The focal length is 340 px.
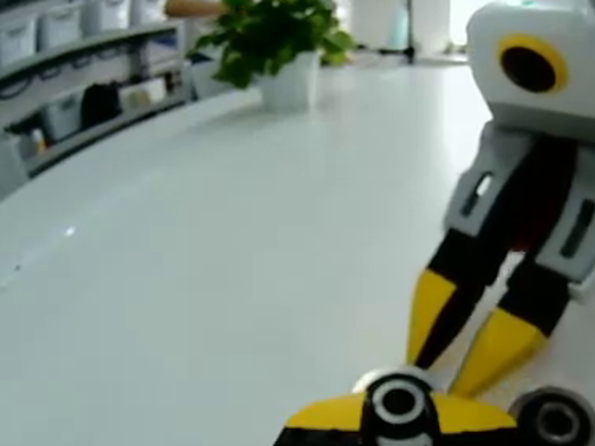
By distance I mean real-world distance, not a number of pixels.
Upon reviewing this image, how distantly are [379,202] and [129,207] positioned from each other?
0.978 ft

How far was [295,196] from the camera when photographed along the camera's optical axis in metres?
0.334

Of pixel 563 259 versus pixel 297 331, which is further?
pixel 297 331

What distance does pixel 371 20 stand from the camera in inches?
173.16

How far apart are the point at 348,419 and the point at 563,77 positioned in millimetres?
134

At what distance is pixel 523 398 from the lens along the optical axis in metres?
0.100

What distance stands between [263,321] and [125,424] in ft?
0.335

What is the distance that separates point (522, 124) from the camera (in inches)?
4.95

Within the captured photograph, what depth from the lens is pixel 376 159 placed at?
0.399 meters

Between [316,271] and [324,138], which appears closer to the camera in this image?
[316,271]

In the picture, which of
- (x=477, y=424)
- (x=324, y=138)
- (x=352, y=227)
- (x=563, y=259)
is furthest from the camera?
(x=324, y=138)

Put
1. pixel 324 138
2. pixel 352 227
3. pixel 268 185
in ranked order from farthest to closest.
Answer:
pixel 324 138 > pixel 268 185 > pixel 352 227

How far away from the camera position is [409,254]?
226 millimetres

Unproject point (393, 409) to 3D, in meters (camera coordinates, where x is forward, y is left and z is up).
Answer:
(0.113, -0.033, -0.071)

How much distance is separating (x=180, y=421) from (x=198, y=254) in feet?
0.482

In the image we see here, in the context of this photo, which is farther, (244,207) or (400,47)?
(400,47)

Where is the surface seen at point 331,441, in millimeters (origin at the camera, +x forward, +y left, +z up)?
(80, -6, -59)

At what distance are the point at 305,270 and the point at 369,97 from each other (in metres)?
0.706

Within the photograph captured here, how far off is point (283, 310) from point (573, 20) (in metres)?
0.198

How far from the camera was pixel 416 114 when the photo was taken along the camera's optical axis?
59.2 cm

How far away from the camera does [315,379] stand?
15.2 centimetres

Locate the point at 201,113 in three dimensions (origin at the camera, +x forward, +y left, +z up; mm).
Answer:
(947, 296, 315)

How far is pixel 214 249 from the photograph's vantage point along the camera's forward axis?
0.892ft
